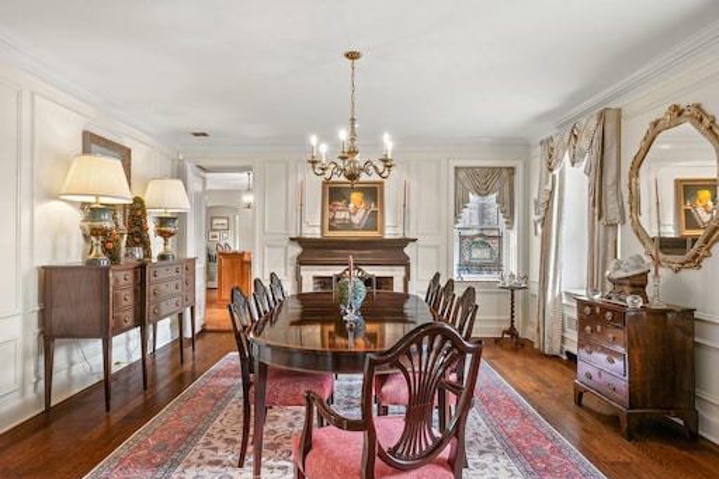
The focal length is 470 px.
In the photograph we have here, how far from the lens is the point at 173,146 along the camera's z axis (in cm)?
584

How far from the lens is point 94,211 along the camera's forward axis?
3532mm

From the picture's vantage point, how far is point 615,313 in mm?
3079

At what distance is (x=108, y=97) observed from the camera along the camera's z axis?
4157 millimetres

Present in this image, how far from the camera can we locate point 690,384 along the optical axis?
294 centimetres

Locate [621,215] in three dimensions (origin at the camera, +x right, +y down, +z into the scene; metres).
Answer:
(2.07, -0.19, 3.75)

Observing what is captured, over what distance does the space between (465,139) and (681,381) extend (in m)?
3.58

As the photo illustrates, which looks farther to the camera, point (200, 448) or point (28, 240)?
point (28, 240)

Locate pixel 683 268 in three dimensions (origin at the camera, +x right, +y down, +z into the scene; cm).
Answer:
(216, 20, 316)

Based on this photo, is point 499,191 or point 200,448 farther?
point 499,191

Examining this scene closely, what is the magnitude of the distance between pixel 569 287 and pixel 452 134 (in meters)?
2.13

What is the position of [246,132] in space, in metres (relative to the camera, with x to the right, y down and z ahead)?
(-1.32, -1.24, 5.53)

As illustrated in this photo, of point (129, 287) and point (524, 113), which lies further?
point (524, 113)

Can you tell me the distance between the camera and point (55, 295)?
131 inches

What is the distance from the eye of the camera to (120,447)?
9.00 ft

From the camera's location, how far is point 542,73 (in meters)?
3.59

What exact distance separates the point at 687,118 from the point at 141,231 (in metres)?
4.55

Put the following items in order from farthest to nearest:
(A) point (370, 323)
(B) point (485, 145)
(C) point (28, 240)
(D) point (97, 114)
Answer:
(B) point (485, 145)
(D) point (97, 114)
(C) point (28, 240)
(A) point (370, 323)

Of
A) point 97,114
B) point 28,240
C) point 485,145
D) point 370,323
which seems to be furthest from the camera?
point 485,145

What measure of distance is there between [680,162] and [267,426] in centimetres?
327

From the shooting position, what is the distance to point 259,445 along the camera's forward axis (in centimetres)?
233

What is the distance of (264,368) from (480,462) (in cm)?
130

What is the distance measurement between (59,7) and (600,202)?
3993 mm
